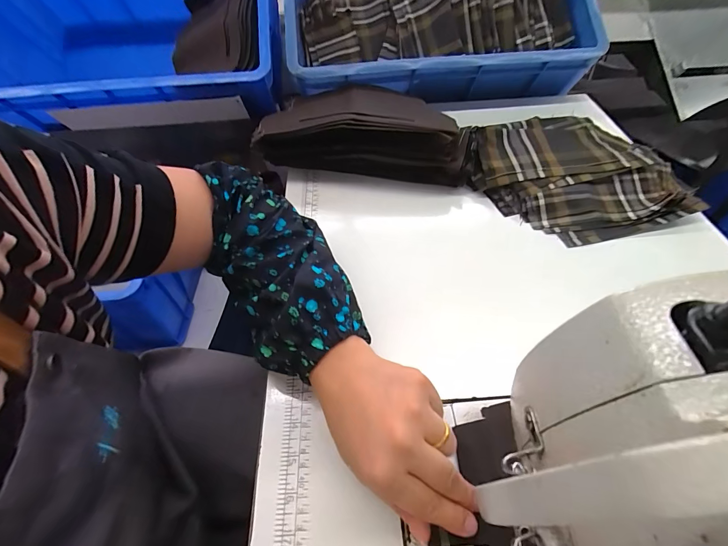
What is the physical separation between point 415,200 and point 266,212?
0.216 m

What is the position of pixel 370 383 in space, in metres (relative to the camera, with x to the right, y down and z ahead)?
(0.005, 0.080, 0.239)

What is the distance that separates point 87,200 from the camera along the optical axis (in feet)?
0.751

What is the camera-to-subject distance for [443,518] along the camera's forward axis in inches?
8.52

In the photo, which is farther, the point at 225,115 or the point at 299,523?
the point at 225,115

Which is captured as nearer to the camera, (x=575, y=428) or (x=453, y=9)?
(x=575, y=428)

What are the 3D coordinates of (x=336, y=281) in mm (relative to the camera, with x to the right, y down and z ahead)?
(-24, 8, 289)

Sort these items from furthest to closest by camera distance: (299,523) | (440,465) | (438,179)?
(438,179) > (299,523) > (440,465)

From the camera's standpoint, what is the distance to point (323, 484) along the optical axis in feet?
0.856

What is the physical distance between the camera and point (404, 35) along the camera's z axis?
1.906 ft

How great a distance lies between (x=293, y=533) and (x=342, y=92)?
0.568m

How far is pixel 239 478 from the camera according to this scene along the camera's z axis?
1.157 ft

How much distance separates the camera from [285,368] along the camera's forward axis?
0.899 feet

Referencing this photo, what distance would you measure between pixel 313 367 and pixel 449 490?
0.413ft

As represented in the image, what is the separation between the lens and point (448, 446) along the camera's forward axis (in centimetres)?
23.0

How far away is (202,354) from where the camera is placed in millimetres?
498

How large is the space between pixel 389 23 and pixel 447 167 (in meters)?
0.350

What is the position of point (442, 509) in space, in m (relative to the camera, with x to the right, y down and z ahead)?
(0.050, 0.153, 0.214)

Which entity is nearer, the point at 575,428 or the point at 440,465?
the point at 575,428

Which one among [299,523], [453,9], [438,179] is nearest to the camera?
[299,523]

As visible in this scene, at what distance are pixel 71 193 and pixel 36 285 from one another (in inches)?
2.50

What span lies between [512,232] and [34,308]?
45.5 cm

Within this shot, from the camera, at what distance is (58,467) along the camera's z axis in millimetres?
190
